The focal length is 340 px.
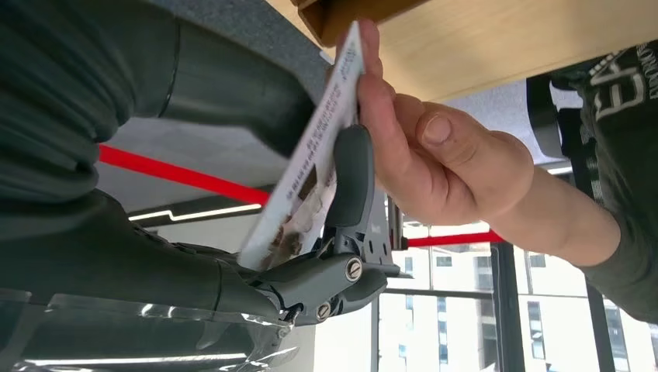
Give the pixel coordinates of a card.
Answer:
[306, 167]

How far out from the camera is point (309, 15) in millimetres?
234

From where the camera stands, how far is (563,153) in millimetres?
942

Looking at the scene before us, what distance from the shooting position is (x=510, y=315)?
2954mm
